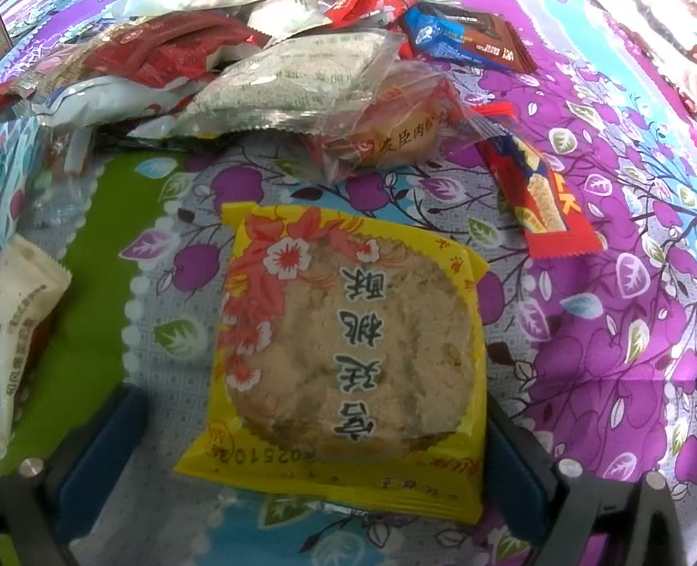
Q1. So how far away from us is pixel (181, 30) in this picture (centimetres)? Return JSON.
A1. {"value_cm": 12.3}

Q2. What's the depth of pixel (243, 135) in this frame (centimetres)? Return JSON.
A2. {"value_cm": 14.1}

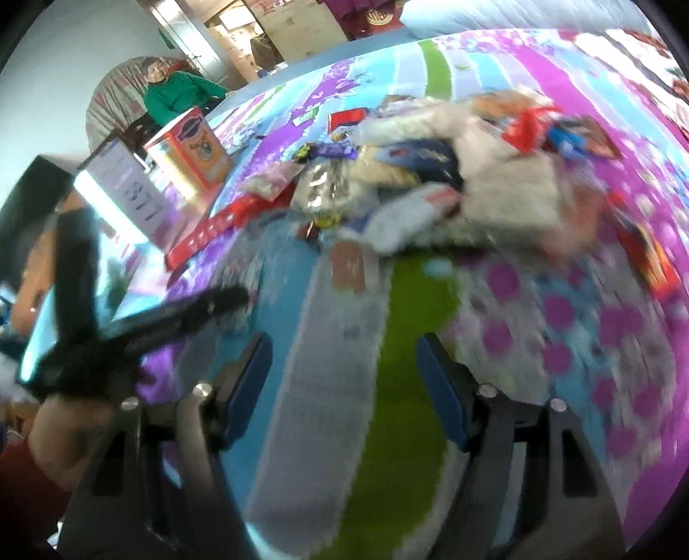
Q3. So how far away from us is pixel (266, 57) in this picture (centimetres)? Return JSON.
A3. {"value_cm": 290.8}

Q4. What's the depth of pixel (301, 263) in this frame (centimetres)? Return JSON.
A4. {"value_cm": 20.3}

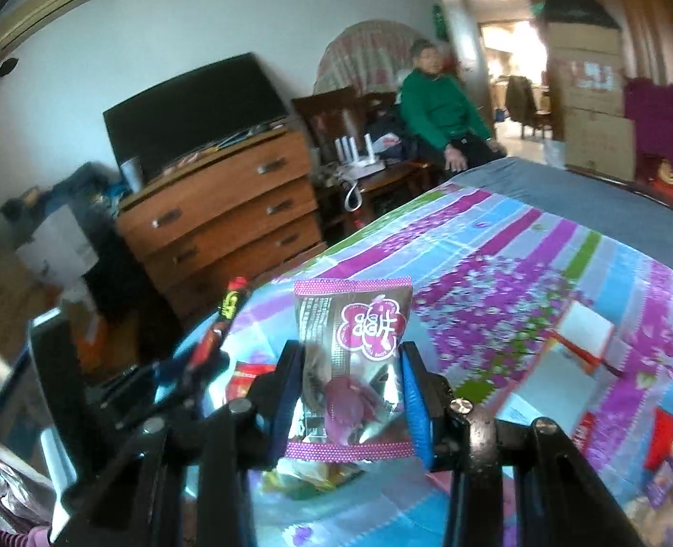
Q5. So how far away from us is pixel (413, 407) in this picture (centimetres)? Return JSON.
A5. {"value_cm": 9.0}

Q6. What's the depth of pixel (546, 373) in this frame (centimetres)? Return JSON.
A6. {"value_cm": 17.7}

